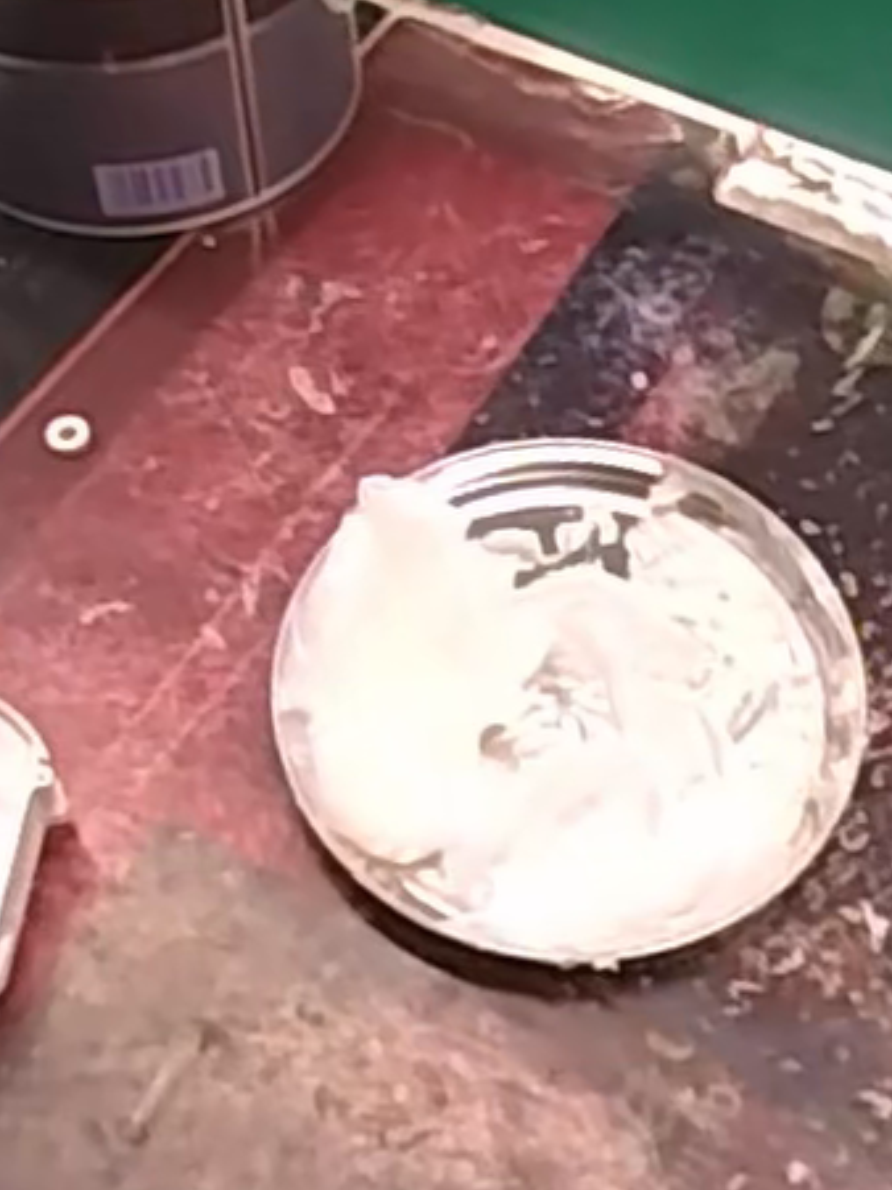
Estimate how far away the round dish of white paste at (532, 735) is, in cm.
39.6
